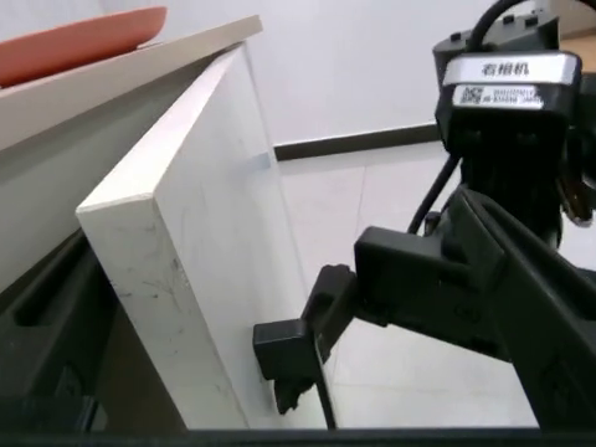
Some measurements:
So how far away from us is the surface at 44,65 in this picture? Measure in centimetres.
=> 21 cm
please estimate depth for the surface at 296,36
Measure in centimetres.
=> 171 cm
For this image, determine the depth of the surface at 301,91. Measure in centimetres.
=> 180 cm
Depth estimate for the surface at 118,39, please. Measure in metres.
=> 0.23 m
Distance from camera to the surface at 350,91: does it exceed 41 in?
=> yep
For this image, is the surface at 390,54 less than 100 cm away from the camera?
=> nope
